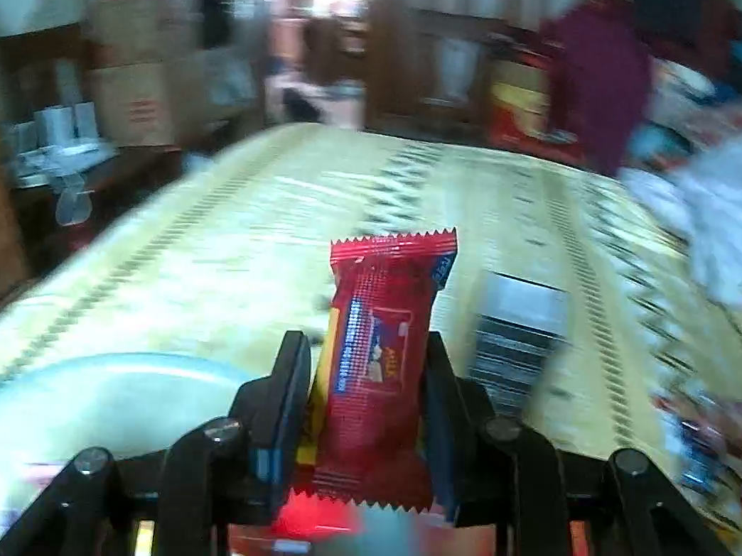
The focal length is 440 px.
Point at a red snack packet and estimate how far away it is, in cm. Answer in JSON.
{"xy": [381, 331], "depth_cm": 10.5}
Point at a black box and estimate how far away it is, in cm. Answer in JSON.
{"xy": [519, 331], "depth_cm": 30.4}
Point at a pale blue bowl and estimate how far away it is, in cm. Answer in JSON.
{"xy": [8, 402], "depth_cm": 24.4}
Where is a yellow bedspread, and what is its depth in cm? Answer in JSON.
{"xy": [434, 189], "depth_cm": 96.9}
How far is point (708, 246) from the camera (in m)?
0.693
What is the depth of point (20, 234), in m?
1.038
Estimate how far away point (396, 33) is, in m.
1.897
